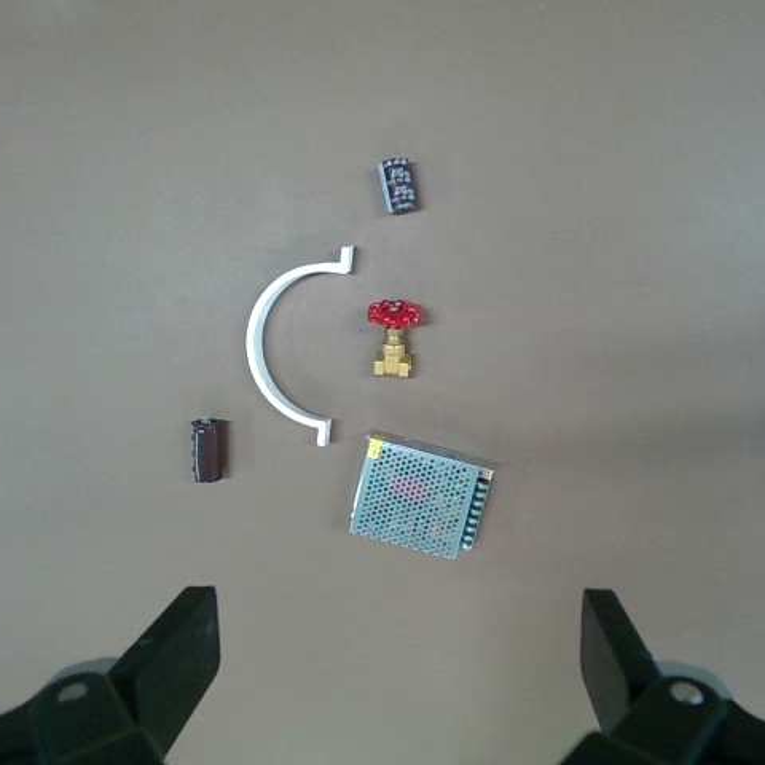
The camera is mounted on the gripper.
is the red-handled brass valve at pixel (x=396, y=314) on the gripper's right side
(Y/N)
N

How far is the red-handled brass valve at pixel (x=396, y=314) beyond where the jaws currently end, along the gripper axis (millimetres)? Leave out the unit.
426

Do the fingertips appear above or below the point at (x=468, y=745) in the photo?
above

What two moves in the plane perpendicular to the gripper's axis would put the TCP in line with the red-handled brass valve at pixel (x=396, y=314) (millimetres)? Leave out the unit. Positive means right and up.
-30, 95

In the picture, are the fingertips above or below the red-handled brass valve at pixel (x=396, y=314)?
below

